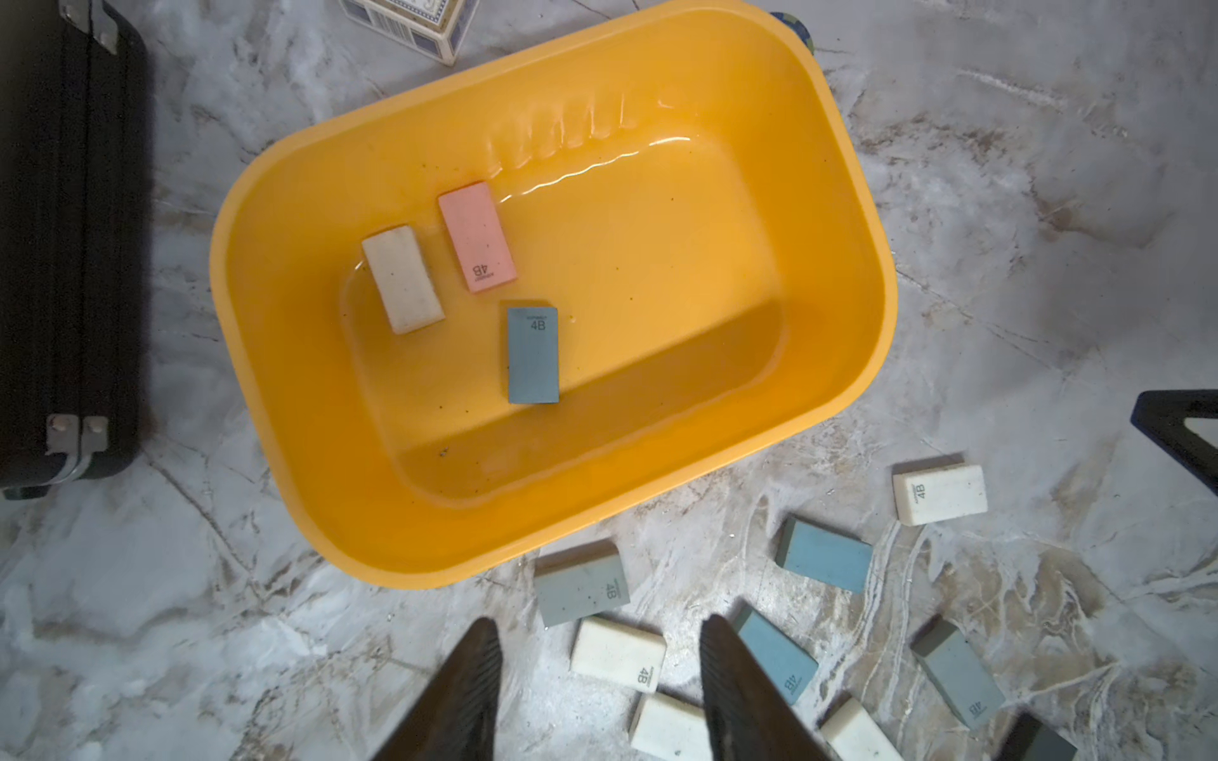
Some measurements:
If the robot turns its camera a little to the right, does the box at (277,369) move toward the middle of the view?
no

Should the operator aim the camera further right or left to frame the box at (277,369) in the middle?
left

